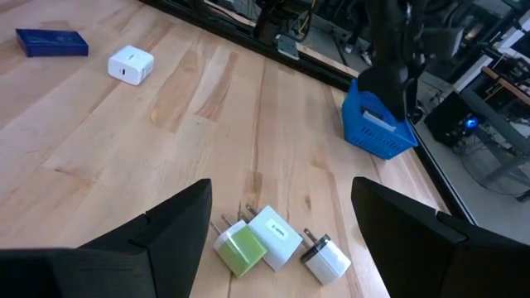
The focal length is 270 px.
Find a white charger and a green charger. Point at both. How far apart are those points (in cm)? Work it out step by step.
White charger: at (325, 259), depth ≈ 24.0 cm
Green charger: at (240, 248), depth ≈ 21.4 cm
Gap in the image plane ≈ 7.6 cm
Depth gap = 24.0 − 21.4 = 2.6 cm
Straight-line distance = √(gap in the image plane² + depth gap²) = √(7.6² + 2.6²) = 8.0 cm
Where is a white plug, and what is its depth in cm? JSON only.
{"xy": [129, 69], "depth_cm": 32.8}
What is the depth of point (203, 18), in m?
0.547
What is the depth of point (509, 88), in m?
2.895
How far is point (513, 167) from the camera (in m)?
2.688
